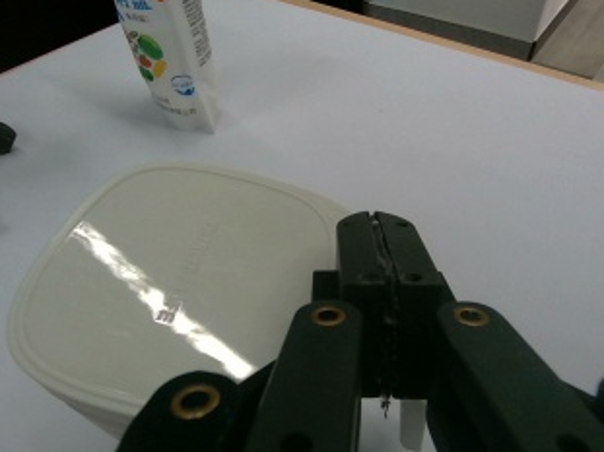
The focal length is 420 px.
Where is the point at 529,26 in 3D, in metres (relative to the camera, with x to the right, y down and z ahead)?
(0.801, -0.706, 1.413)

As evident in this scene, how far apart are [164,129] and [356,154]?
0.543ft

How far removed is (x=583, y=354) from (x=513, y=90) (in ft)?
0.79

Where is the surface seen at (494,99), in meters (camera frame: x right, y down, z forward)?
(0.164, -0.108, 0.347)

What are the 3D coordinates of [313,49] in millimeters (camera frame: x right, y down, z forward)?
(13, -180, 429)

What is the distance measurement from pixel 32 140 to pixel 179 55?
0.528ft

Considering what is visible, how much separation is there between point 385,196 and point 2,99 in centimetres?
37.2

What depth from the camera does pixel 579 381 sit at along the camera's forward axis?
0.20m

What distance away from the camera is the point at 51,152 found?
1.174ft

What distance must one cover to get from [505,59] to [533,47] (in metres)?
1.33

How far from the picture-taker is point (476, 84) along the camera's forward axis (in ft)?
1.19

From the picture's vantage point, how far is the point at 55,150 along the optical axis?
0.36m

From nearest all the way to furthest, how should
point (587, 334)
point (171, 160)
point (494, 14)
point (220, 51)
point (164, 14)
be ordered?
1. point (587, 334)
2. point (164, 14)
3. point (171, 160)
4. point (220, 51)
5. point (494, 14)

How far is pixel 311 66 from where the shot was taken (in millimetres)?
407

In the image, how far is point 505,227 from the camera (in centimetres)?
26.0

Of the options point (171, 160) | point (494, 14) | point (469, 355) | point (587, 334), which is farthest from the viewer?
point (494, 14)

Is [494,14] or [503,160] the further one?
[494,14]

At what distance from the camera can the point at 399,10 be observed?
1626 mm

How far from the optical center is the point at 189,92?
32.9 cm

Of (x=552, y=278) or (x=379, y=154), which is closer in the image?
(x=552, y=278)

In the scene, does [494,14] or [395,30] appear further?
[494,14]

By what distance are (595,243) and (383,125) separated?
17.4cm

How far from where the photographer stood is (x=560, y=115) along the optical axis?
1.068 ft
